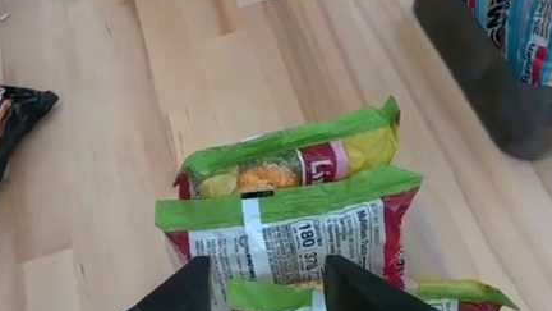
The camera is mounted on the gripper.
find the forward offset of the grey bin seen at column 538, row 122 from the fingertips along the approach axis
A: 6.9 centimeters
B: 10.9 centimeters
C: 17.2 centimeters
C: 17.2 centimeters
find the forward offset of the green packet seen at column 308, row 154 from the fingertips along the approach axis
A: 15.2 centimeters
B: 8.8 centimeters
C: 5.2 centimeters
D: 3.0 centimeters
B: 8.8 centimeters
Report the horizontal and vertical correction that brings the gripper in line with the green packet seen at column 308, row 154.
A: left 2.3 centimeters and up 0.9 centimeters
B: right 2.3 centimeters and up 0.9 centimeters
B: right 2.3 centimeters and up 0.9 centimeters
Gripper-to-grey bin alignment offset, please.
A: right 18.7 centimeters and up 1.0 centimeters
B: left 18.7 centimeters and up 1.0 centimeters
A: right 18.7 centimeters and up 1.0 centimeters
